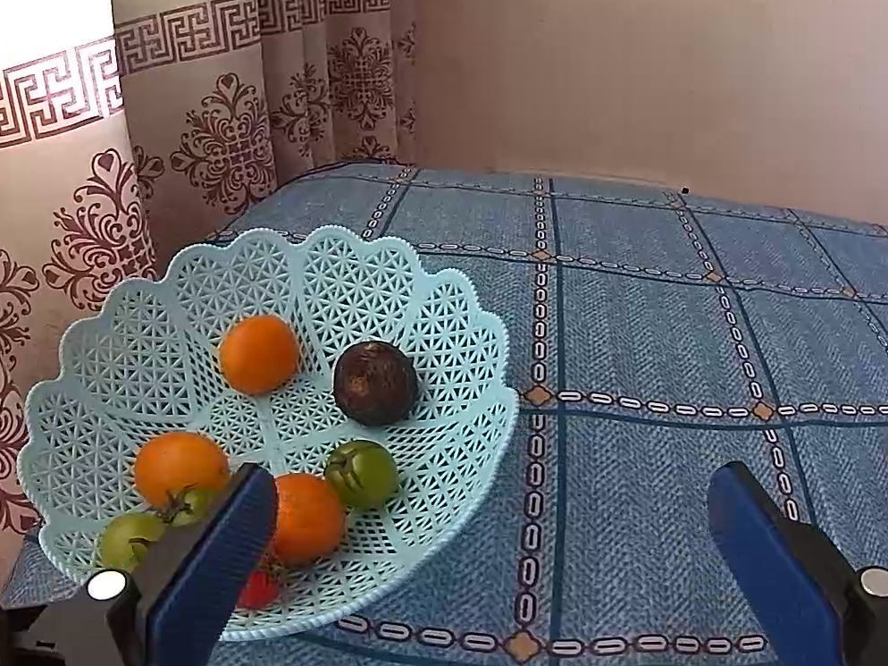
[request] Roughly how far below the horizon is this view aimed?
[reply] around 40 deg
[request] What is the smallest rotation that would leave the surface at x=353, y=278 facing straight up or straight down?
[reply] around 57 deg
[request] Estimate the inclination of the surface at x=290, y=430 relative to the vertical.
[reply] around 89 deg
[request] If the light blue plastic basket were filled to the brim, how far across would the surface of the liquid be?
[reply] around 20.5 cm
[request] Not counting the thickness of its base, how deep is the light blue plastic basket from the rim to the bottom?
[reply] around 5.1 cm
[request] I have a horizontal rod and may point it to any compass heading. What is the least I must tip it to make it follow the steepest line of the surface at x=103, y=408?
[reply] around 49 deg
